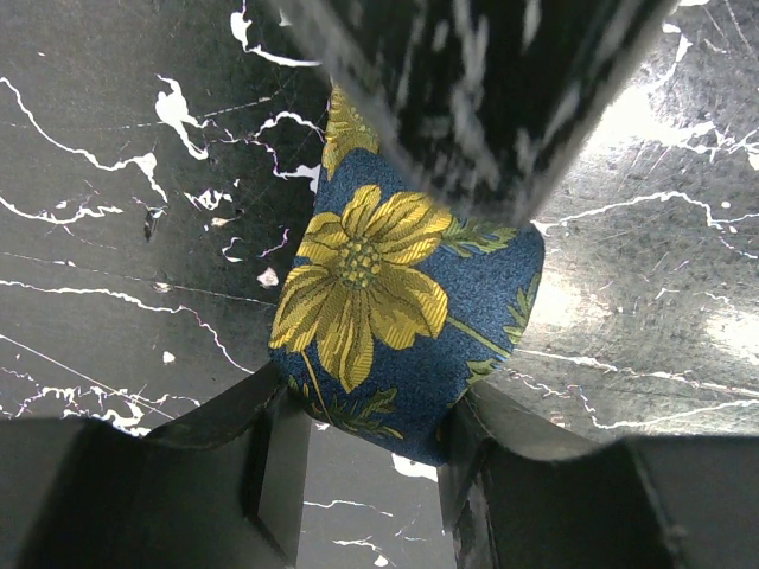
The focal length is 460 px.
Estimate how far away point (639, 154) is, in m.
0.133
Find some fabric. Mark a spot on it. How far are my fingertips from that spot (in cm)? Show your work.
Where the fingertips would meet: at (375, 349), depth ≈ 14.9 cm
Fabric: at (407, 299), depth ≈ 9.2 cm
Ahead = object depth − fingertip depth = 9.2 − 14.9 = -5.7 cm
Right of the fingertips ≈ 0.7 cm
Down from the fingertips ≈ -1.7 cm
Total distance = √(ahead² + right² + down²) = √((-5.7)² + 0.7² + (-1.7)²) = 6.0 cm
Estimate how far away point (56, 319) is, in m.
0.157
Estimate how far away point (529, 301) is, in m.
0.093
